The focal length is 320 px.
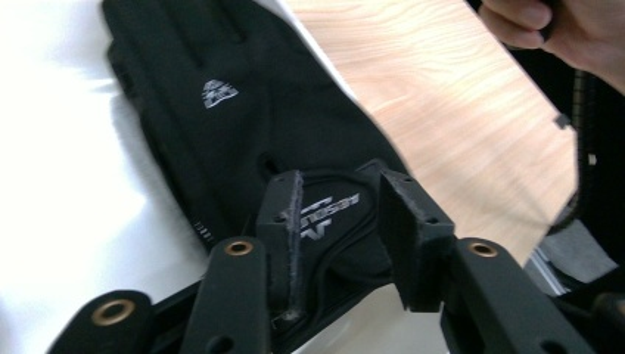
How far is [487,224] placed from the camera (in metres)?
0.342

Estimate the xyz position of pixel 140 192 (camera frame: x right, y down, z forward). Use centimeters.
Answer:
(-11.4, 1.0, 21.0)

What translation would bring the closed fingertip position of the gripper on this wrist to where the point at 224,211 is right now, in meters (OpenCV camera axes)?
(-0.054, 0.010, 0.049)

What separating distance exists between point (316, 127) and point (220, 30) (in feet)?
0.272

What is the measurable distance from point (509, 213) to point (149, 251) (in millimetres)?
370

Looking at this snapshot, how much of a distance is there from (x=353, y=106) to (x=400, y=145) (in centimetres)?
16.4

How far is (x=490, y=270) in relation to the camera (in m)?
0.062

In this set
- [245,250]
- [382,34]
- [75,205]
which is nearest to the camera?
[245,250]

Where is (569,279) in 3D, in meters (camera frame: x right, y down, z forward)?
(1.080, 0.431, 1.334)

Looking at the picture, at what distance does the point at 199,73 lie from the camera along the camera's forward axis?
0.178m

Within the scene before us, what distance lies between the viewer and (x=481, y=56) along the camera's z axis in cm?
51.9

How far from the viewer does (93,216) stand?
0.630 feet

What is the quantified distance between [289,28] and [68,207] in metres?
0.171

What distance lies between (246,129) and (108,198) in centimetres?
10.5

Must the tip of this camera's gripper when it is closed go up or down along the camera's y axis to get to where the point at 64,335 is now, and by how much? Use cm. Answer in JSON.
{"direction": "down", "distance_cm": 1.7}

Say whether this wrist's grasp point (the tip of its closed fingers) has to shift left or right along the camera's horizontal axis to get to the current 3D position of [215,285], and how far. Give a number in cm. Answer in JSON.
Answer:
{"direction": "left", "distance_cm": 2.7}

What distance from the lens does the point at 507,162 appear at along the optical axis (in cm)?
41.3

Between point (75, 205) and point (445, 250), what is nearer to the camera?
point (445, 250)

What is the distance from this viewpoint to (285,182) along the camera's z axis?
10.2 centimetres

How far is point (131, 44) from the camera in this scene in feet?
0.593

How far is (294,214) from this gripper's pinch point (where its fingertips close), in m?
0.033

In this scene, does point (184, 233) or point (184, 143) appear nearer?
point (184, 143)

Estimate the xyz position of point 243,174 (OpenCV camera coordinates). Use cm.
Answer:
(-3.6, -0.1, 16.6)

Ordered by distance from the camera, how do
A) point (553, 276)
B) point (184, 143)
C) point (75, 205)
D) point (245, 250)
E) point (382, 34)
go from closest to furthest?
1. point (245, 250)
2. point (184, 143)
3. point (75, 205)
4. point (382, 34)
5. point (553, 276)

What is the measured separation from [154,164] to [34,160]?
6.4cm

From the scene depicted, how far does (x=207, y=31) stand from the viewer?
188 mm

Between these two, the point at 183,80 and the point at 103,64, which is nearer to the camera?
the point at 183,80
